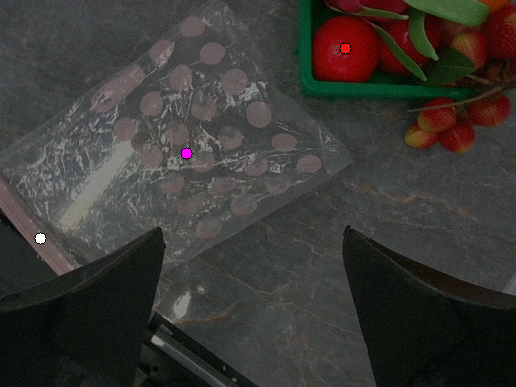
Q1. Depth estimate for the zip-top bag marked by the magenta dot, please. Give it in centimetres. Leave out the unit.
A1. 33.7

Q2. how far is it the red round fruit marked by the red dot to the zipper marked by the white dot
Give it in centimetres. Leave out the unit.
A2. 38.0

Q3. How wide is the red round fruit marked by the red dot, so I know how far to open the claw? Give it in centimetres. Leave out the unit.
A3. 7.0

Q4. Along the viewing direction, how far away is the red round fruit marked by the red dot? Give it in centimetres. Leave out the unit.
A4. 32.4

